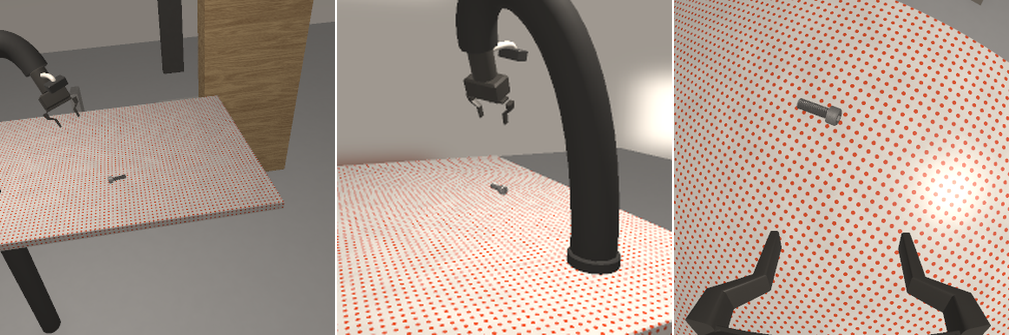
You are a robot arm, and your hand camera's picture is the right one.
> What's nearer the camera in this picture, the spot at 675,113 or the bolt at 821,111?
bolt at 821,111
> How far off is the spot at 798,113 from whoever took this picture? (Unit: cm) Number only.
36.6
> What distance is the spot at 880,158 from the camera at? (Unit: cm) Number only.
34.5
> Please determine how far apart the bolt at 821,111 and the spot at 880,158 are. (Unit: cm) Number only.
10.1
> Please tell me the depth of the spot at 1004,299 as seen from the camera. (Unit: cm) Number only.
30.7
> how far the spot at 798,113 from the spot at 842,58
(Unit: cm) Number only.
10.3
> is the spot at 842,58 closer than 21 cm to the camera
No.
